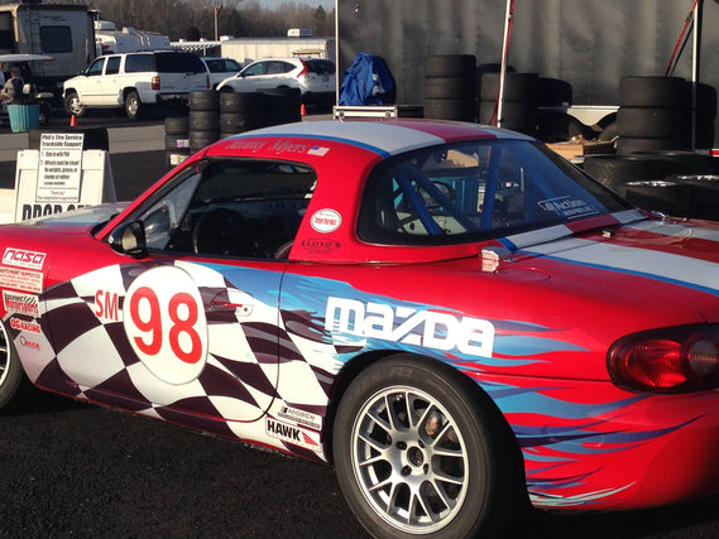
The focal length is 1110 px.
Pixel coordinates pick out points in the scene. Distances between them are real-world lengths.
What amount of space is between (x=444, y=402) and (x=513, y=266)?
0.54 metres

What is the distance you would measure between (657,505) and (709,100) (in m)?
10.7

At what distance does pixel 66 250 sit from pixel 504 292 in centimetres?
216

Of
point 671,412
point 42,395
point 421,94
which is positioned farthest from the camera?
point 421,94

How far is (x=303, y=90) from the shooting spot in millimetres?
28675

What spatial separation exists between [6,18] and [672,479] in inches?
1346

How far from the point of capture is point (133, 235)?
4.43 metres

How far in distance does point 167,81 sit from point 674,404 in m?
28.7

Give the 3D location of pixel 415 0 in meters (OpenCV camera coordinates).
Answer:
(0.81, -3.91, 16.09)

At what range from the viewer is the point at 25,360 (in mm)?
4972

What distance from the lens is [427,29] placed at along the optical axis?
16022mm

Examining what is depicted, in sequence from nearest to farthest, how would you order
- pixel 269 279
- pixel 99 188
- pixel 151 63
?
pixel 269 279 → pixel 99 188 → pixel 151 63

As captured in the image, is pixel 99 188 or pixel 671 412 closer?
pixel 671 412

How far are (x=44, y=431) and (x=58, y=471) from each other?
1.77 ft

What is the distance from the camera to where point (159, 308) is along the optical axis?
4.36 meters

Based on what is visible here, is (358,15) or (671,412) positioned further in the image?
(358,15)

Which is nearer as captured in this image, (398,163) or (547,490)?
(547,490)

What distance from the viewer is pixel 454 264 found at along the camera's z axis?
3764 millimetres

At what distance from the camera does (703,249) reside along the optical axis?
402 centimetres

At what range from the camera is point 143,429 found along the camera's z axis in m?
5.03

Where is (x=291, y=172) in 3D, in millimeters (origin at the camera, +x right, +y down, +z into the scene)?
(-272, -389, 4425)

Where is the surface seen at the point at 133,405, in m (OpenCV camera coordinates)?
(-0.93, 0.56, 4.57)

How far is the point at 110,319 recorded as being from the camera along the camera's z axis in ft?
14.9
